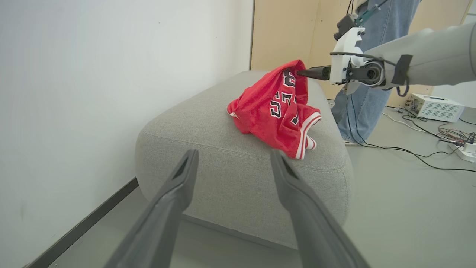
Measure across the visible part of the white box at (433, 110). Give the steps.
Physical size: about 20.7 cm
Endpoints: (432, 120), (436, 96)
Size in pixels = sqrt((436 - 432)^2 + (120 - 96)^2) = 24 px
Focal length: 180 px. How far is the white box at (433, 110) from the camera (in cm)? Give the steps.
Distance = focal length * physical size / size in pixels = 180 * 20.7 / 24 = 155.2 cm
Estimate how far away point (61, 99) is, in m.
0.441
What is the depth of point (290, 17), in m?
1.683
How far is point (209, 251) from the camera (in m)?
0.534
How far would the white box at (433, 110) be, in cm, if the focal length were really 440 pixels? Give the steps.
Distance = focal length * physical size / size in pixels = 440 * 20.7 / 24 = 379.5 cm
